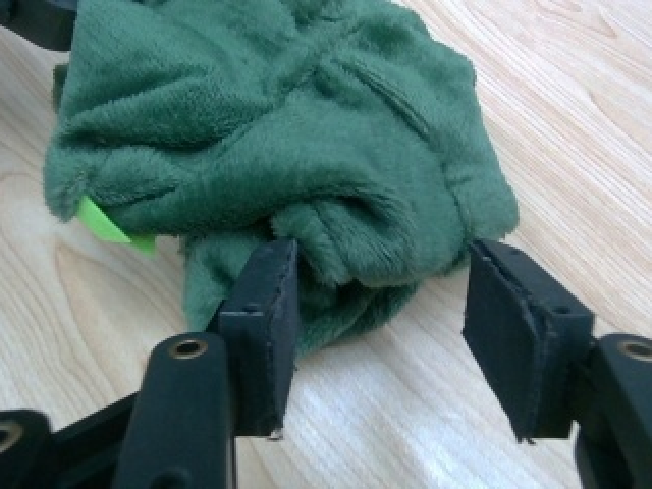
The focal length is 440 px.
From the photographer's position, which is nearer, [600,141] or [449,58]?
[449,58]

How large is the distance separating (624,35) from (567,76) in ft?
0.177

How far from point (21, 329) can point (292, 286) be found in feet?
0.376

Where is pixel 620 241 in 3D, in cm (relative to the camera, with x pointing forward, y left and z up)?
(17.4, -12.0, 0.1)

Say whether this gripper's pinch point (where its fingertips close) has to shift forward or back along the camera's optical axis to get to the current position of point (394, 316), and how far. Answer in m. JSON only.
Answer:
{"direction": "forward", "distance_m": 0.034}

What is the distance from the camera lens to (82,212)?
12.5cm

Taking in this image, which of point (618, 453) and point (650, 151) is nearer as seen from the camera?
point (618, 453)

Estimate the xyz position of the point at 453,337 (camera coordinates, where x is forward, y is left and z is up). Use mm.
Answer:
(154, -45, -33)

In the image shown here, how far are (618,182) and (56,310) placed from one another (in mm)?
228

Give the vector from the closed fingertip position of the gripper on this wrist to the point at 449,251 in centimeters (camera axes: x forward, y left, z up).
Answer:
(1.4, -2.1, 0.4)

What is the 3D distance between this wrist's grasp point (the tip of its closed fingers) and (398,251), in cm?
0.7

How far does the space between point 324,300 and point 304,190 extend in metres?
0.029

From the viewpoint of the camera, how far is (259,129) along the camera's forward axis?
0.125 m

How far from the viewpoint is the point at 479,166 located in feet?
0.446

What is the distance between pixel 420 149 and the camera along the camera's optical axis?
13.1 cm

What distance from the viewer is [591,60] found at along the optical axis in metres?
0.223

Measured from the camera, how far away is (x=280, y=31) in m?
0.144

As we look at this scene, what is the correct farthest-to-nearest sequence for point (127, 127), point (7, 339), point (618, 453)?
point (7, 339) > point (127, 127) > point (618, 453)

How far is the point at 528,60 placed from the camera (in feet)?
0.726

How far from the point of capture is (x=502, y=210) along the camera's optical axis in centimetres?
13.5

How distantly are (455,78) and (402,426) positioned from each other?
0.370 ft

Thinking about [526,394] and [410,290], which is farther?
[410,290]

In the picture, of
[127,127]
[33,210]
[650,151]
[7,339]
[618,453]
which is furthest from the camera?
[650,151]

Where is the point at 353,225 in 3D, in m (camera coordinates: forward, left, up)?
(0.114, -0.007, 0.005)

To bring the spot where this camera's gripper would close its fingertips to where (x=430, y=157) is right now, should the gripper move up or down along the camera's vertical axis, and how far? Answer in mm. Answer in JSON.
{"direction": "up", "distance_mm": 32}

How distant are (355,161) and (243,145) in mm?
31

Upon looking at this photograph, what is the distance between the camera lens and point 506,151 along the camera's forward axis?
0.633 feet
